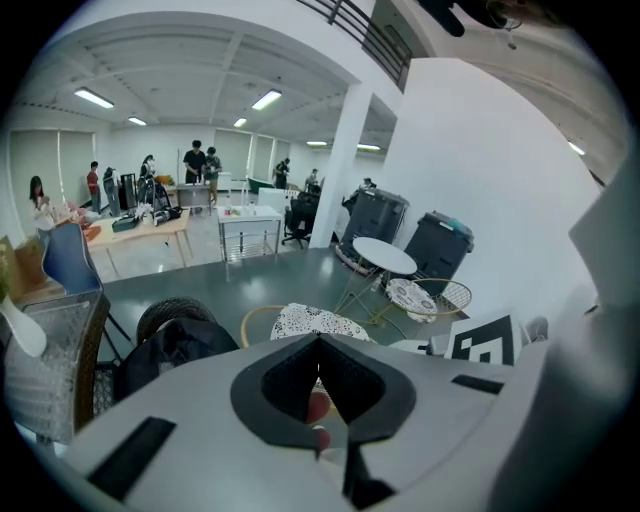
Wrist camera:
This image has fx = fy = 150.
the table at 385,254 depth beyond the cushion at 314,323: 37 cm.
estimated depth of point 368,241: 116 cm.
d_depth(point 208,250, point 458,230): 84 cm.
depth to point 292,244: 262 cm.
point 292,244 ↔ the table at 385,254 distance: 187 cm.
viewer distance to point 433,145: 134 cm.
